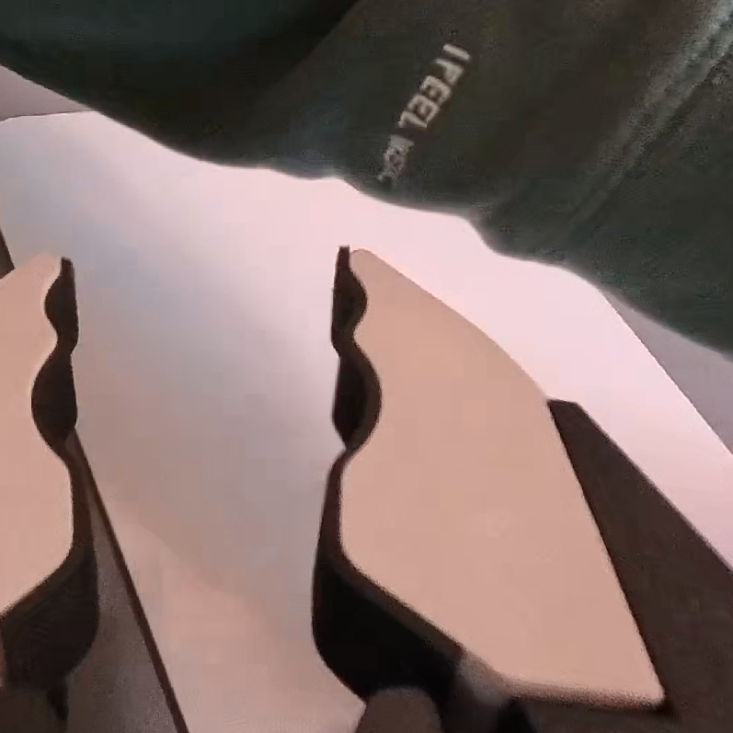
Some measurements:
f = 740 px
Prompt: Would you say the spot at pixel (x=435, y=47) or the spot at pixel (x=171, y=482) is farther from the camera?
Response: The spot at pixel (x=171, y=482).

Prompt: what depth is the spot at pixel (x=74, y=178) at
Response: 24.6 cm.

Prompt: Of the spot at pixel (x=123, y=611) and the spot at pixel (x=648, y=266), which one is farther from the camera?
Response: The spot at pixel (x=123, y=611).

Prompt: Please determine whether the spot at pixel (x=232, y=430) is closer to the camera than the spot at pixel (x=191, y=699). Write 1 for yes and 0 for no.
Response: 0

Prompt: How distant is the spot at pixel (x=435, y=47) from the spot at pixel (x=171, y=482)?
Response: 13.3 cm.

